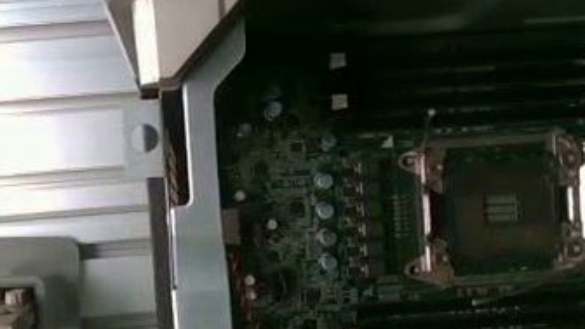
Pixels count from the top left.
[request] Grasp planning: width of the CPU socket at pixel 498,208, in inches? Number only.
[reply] 3.3
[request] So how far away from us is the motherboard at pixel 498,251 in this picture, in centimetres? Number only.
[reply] 35.1
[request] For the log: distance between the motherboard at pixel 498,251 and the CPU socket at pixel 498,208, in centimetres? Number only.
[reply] 2.2
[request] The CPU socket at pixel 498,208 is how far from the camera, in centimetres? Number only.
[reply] 35.0
